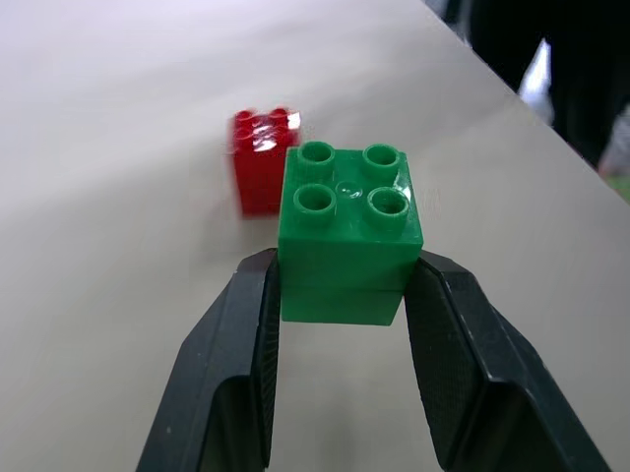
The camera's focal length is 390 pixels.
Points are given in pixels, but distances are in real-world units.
The distance separating the spot at (514, 93) and the spot at (344, 238) is roughly 23.7cm.
From the green cube near (348, 231) to the spot at (298, 288) it is 2.1cm.
The spot at (514, 93) lies at roughly 26.1cm from the camera.
